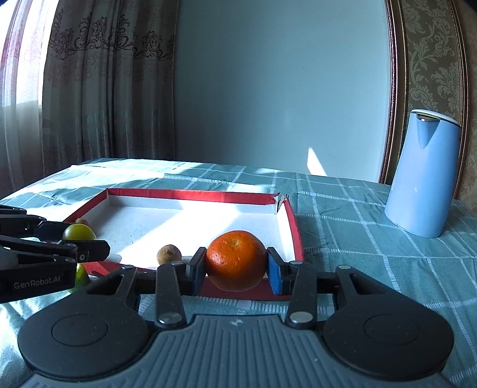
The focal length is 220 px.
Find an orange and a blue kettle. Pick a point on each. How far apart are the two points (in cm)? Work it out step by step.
Orange: at (235, 258), depth ≈ 12.5 cm
Blue kettle: at (418, 205), depth ≈ 31.3 cm
Gap in the image plane ≈ 34.1 cm
Depth gap = 31.3 − 12.5 = 18.8 cm
Total distance = √(gap in the image plane² + depth gap²) = √(34.1² + 18.8²) = 38.9 cm
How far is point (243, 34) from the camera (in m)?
0.99
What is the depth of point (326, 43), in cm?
81.9
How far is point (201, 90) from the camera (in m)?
1.21
